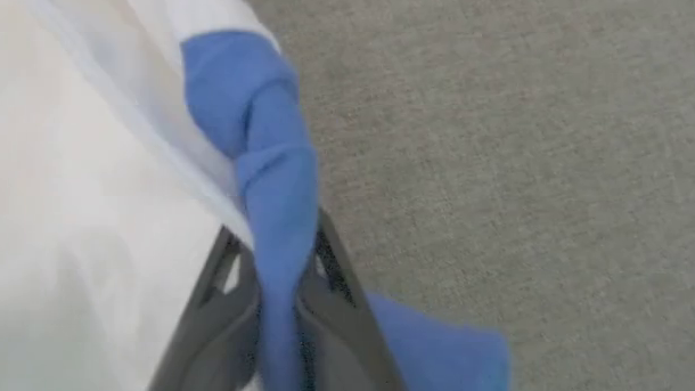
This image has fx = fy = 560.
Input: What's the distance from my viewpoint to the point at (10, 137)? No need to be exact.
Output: 149 mm
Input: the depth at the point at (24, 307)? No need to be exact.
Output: 144 mm
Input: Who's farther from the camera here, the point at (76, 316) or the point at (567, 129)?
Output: the point at (567, 129)
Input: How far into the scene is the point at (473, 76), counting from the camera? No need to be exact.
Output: 172 mm
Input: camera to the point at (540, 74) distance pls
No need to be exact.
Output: 175 mm
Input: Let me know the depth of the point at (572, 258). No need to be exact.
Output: 167 mm
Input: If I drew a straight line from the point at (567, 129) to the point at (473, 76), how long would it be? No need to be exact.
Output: 31 mm
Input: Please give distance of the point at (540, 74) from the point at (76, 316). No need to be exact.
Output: 150 mm
